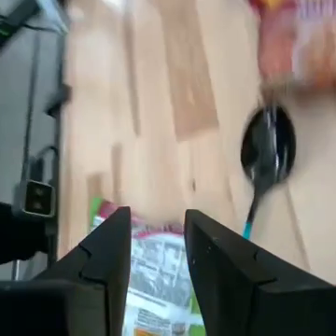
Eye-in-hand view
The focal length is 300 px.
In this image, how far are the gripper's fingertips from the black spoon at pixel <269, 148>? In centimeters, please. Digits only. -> 14.9
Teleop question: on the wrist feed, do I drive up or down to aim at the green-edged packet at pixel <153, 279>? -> down
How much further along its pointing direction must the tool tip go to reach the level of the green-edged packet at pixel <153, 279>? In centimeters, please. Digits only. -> 9.7
